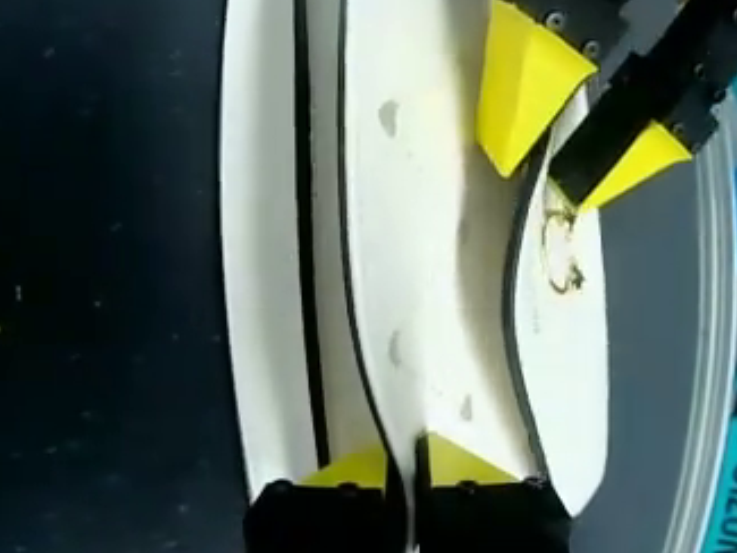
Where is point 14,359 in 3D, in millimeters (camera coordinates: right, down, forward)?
(-84, 20, 90)

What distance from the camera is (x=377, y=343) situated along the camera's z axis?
95mm

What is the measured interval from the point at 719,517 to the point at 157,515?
1007 mm

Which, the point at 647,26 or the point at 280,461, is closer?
the point at 280,461

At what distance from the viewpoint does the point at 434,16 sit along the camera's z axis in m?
0.10

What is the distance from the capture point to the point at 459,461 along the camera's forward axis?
0.10 m

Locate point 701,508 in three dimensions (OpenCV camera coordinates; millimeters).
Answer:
(614, 452, 668)

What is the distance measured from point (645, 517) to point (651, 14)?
19.04 inches

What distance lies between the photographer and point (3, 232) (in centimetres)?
8.8

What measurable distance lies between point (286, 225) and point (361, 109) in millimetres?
55

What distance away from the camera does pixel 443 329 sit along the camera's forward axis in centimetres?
11.1

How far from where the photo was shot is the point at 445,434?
0.371 feet

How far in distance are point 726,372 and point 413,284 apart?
0.84m

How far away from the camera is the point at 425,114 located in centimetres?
9.7

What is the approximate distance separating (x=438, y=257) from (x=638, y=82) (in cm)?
7.6

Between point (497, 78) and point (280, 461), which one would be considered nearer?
point (497, 78)

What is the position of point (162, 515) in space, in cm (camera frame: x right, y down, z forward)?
(-5.7, 6.5, 11.1)

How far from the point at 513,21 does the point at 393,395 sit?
0.08 metres

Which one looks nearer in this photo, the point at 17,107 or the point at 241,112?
the point at 17,107

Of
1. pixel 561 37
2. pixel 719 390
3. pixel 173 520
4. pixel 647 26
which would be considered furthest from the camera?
pixel 719 390

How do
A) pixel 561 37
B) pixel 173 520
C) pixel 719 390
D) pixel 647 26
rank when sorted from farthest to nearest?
pixel 719 390 → pixel 647 26 → pixel 173 520 → pixel 561 37

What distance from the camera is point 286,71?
131 millimetres

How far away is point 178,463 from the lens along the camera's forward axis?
11.5 centimetres
